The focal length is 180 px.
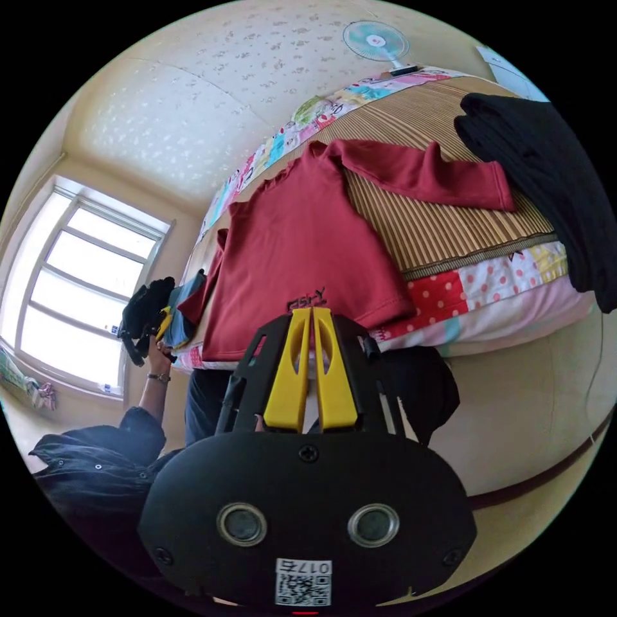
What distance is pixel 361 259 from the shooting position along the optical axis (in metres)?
0.215

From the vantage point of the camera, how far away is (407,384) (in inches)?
7.49

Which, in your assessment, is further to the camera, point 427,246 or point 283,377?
point 427,246

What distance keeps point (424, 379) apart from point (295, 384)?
0.639ft

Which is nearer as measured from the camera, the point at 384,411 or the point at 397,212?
the point at 384,411

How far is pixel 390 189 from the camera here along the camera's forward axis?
0.727ft

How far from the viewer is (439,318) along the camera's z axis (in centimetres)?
16.6

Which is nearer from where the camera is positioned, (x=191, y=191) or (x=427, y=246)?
(x=427, y=246)

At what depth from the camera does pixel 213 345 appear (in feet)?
1.257

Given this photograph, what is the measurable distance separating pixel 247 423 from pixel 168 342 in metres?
0.801

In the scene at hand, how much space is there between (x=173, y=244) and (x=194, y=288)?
48.18 inches

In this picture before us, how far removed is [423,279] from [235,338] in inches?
13.00

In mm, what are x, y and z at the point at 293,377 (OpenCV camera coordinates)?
(-7, 27, 74)

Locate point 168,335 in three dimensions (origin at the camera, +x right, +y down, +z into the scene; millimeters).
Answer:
(-581, 84, 615)

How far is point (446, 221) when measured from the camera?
0.543 feet

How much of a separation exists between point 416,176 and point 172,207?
2.048 meters

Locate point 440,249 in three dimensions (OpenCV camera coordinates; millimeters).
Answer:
(149, -74, 164)

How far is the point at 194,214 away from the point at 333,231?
1.905 m

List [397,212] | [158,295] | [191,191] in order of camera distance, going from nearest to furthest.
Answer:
[397,212]
[158,295]
[191,191]

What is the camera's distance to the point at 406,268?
18.5 cm

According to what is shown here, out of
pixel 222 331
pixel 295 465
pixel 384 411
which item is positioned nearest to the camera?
pixel 295 465

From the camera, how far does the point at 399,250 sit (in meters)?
0.196

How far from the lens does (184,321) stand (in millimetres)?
541
